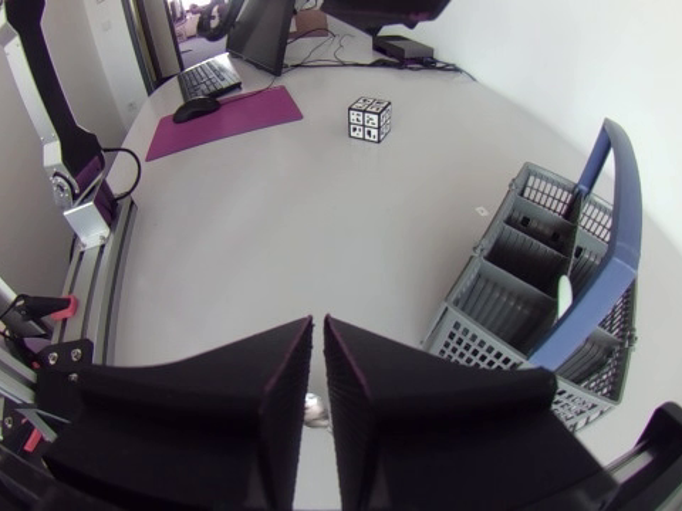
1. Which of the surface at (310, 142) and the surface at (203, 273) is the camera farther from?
The surface at (310, 142)
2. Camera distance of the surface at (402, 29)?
Roughly 102.4 cm
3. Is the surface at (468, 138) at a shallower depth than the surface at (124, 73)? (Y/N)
Y
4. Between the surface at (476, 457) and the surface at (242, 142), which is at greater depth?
The surface at (242, 142)
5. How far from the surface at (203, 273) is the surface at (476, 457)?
Roughly 37.9 cm
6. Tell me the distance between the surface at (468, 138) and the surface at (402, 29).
Roughly 80.7 cm
